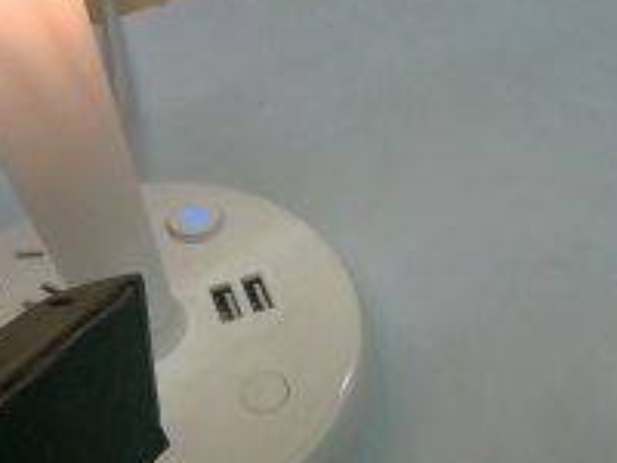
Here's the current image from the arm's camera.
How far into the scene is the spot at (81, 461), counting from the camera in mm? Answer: Around 79 millimetres.
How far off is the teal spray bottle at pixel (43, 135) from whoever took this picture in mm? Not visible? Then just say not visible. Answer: not visible
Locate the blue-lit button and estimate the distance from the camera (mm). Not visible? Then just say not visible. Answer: (195, 220), 201 millimetres
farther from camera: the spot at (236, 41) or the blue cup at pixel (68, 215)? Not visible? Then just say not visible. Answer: not visible
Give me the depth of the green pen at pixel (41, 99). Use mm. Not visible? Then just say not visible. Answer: not visible
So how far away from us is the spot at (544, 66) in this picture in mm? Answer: Around 314 millimetres.
